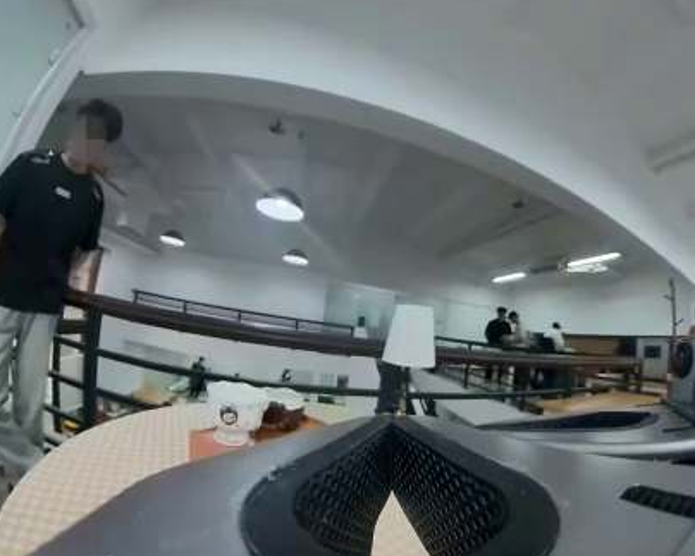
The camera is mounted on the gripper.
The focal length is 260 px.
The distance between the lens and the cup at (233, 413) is 39.2 cm.
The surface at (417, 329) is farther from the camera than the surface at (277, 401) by 24.0 cm.
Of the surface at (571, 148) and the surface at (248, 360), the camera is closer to the surface at (571, 148).
